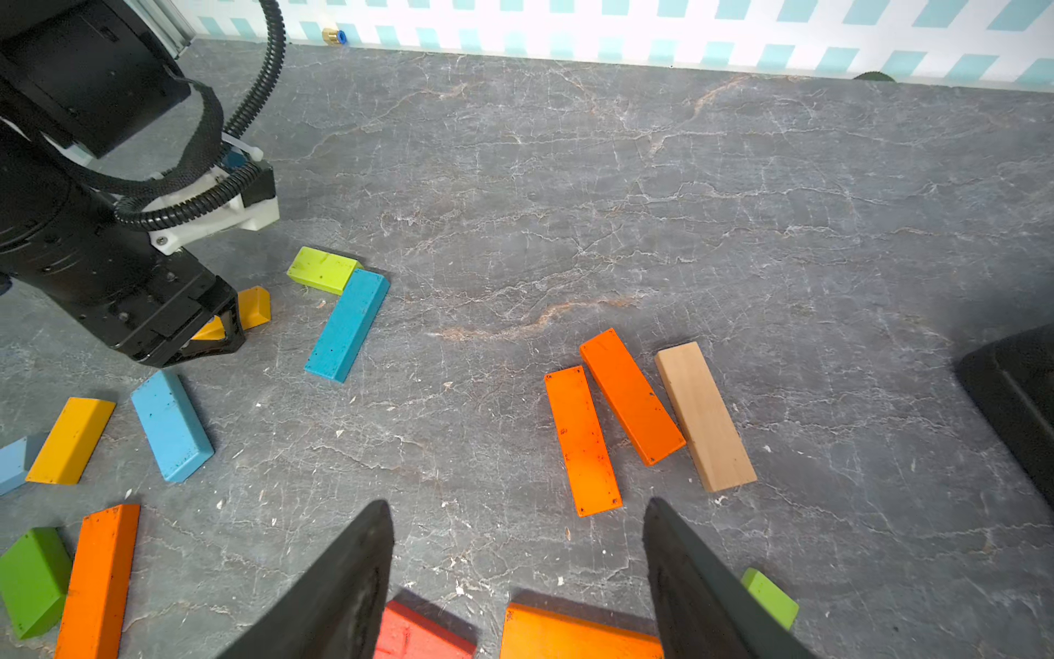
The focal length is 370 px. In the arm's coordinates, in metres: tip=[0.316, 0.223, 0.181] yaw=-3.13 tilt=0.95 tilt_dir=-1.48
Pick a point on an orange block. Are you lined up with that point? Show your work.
Orange block: pixel (571, 636)
Going straight down, the gripper lands at: (547, 528)
Offset right in the picture: about 0.013 m
Offset up in the picture: about -0.050 m
Picture right, in the arm's axes = (cos(yaw), sin(yaw)) = (cos(-3.13), sin(-3.13)) = (-1.000, -0.012)
Picture up, in the arm's axes = (-sin(yaw), cos(yaw)) = (0.012, -1.000)
Move = offset right * picture right + offset up * picture up = 0.013 * (-1.000, -0.012) + (-0.050) * (0.012, -1.000) = (-0.014, 0.050) m
New position = tip + move = (0.316, 0.223) + (-0.014, 0.050) = (0.302, 0.273) m
Length of the move = sqrt((-0.014)^2 + 0.050^2) = 0.052 m
Lined up (within 0.02 m)? 0.052 >= 0.02, so no
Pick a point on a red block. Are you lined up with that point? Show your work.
Red block: pixel (422, 634)
Going straight down, the gripper lands at: (547, 528)
Offset right in the picture: about -0.074 m
Offset up in the picture: about -0.051 m
Picture right, in the arm's axes = (cos(yaw), sin(yaw)) = (cos(-3.13), sin(-3.13)) = (-1.000, -0.012)
Picture up, in the arm's axes = (-sin(yaw), cos(yaw)) = (0.012, -1.000)
Move = offset right * picture right + offset up * picture up = -0.074 * (-1.000, -0.012) + (-0.051) * (0.012, -1.000) = (0.073, 0.052) m
New position = tip + move = (0.316, 0.223) + (0.073, 0.052) = (0.389, 0.275) m
Length of the move = sqrt(0.073^2 + 0.052^2) = 0.090 m
Lined up (within 0.02 m)? 0.090 >= 0.02, so no
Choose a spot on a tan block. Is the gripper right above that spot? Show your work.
Tan block: pixel (704, 417)
Going straight down, the gripper lands at: (547, 528)
Offset right in the picture: about 0.110 m
Offset up in the picture: about 0.064 m
Picture right, in the arm's axes = (cos(yaw), sin(yaw)) = (cos(-3.13), sin(-3.13)) = (-1.000, -0.012)
Picture up, in the arm's axes = (-sin(yaw), cos(yaw)) = (0.012, -1.000)
Move = offset right * picture right + offset up * picture up = 0.110 * (-1.000, -0.012) + 0.064 * (0.012, -1.000) = (-0.109, -0.065) m
New position = tip + move = (0.316, 0.223) + (-0.109, -0.065) = (0.207, 0.158) m
Length of the move = sqrt((-0.109)^2 + (-0.065)^2) = 0.127 m
Lined up (within 0.02 m)? 0.127 >= 0.02, so no
